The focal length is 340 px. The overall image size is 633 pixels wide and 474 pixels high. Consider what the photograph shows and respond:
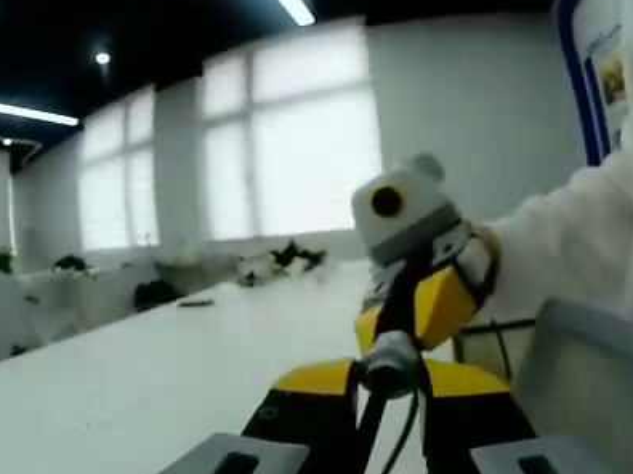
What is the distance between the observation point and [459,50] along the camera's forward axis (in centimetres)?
208.7

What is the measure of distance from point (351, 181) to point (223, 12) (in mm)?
1907

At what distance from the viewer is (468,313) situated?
158 mm

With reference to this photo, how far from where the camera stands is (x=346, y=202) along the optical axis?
246.7 centimetres

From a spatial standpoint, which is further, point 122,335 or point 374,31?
point 374,31

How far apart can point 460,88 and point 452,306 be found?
2.453 m

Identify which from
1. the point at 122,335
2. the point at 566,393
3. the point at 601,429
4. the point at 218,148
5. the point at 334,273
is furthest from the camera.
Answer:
the point at 218,148

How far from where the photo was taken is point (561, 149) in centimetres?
193.6

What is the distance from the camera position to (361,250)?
97.58 inches

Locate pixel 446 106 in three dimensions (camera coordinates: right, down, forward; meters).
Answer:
(0.906, -0.937, 2.168)

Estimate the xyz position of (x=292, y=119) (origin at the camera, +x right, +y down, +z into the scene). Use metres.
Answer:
(-0.208, -0.902, 2.525)

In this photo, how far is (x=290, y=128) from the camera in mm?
2535

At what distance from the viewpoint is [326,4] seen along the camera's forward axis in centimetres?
234.4

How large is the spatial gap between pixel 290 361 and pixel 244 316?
0.461 metres

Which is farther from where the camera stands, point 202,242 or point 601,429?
point 202,242

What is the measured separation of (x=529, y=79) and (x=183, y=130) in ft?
9.626

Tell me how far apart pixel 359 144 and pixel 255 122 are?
88.5 cm

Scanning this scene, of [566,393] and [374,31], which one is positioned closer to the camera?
[566,393]

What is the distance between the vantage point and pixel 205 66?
8.956 ft

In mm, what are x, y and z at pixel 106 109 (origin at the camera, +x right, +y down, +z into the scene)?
(-2485, -1338, 3152)

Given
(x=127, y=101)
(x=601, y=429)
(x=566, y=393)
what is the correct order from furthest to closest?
(x=127, y=101)
(x=566, y=393)
(x=601, y=429)

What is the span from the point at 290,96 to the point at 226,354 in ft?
7.187

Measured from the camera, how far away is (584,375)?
184mm
